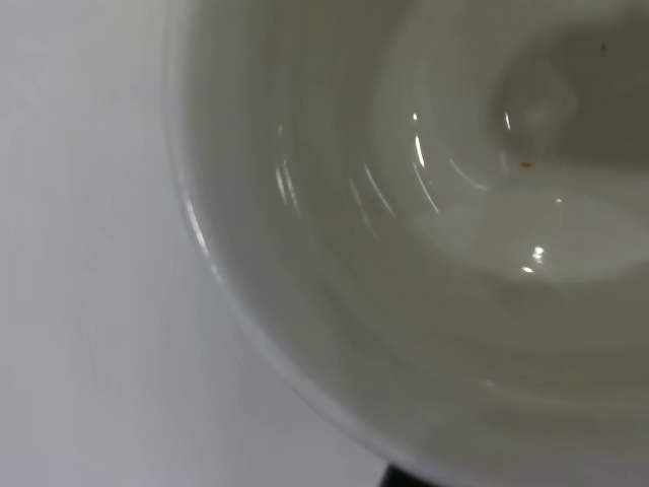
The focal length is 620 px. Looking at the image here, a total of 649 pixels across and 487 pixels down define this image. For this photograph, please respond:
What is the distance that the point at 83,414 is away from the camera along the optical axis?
245mm

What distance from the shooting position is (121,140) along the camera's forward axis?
0.210 meters

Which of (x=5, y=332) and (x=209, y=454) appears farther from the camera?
(x=5, y=332)

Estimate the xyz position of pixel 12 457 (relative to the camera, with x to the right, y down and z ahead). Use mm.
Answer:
(-137, 89, 269)

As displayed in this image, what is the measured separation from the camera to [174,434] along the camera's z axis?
0.747 feet

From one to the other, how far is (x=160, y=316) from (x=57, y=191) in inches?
2.36

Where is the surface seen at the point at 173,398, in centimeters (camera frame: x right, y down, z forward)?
(-5.7, 5.3, 22.4)

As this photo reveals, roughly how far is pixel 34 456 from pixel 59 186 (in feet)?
0.387

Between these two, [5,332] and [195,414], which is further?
[5,332]

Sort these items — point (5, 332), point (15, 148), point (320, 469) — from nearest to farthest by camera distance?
1. point (320, 469)
2. point (15, 148)
3. point (5, 332)

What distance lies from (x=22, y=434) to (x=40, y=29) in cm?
16.3

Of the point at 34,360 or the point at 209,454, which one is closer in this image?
the point at 209,454

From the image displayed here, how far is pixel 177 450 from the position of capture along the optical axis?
225mm

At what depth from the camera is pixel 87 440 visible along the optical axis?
24.7 cm

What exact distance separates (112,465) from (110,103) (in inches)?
5.42

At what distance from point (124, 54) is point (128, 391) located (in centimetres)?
11.8

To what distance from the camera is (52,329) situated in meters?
0.240

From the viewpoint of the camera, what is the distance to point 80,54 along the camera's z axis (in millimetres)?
210

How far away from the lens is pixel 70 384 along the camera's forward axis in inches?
9.49

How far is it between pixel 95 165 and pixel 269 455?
11.6 centimetres

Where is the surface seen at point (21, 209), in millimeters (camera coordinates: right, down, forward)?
(-114, -15, 231)

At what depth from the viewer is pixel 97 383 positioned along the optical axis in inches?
9.19

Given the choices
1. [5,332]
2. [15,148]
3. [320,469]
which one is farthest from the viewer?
[5,332]
